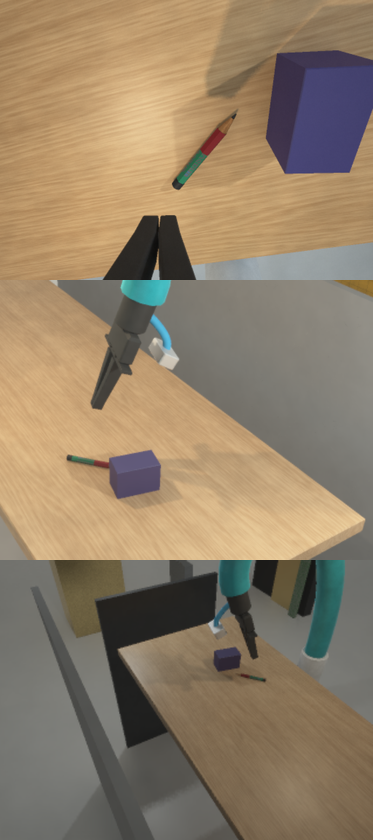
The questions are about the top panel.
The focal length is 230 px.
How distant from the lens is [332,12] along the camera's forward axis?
0.544ft

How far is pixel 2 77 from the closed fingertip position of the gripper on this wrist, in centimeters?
19.1

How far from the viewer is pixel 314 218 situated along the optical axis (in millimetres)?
267

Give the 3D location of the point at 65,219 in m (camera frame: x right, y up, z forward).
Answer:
(-0.149, -0.099, 0.284)

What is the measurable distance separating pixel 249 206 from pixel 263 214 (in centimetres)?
2.1

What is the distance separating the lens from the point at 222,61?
18.5 centimetres

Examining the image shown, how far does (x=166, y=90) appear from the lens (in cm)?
19.9

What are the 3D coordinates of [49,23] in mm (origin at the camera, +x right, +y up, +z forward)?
(-105, 90, 177)

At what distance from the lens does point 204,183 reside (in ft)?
0.813

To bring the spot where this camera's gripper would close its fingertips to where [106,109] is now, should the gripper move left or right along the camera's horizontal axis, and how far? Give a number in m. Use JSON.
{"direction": "left", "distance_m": 0.058}

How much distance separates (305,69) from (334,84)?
0.068ft

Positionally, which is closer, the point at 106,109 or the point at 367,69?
the point at 367,69

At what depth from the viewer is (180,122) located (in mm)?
214

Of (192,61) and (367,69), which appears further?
(192,61)

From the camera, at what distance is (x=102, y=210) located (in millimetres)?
274

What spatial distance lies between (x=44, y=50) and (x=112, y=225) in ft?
0.672

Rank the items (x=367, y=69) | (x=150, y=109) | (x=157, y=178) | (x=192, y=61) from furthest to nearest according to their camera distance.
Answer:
(x=157, y=178) → (x=150, y=109) → (x=192, y=61) → (x=367, y=69)

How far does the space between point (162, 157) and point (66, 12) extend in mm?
144

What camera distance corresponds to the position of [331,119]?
14.7 centimetres

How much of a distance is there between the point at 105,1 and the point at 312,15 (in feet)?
0.498

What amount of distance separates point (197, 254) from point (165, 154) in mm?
161

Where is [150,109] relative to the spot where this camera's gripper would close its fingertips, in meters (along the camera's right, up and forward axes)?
(-0.017, 0.078, 0.079)

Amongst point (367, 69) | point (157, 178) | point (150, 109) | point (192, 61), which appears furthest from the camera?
point (157, 178)

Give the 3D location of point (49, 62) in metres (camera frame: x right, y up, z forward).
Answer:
(-0.114, 0.064, 0.191)

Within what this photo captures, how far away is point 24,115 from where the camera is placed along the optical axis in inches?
8.51
